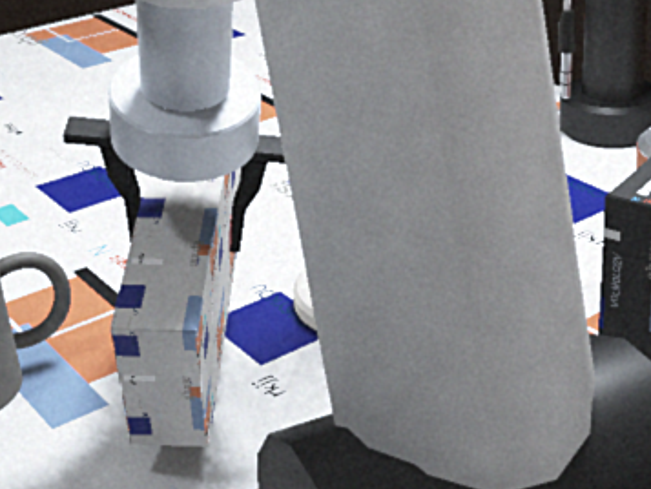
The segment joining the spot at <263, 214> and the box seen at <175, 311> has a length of 32.0 centimetres.
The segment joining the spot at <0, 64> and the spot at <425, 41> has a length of 99.2 centimetres.
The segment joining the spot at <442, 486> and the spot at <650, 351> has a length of 18.4 centimetres.
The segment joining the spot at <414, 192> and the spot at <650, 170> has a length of 19.8 centimetres.
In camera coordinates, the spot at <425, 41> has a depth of 26.4 centimetres.
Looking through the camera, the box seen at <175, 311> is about 54.4 centimetres away.
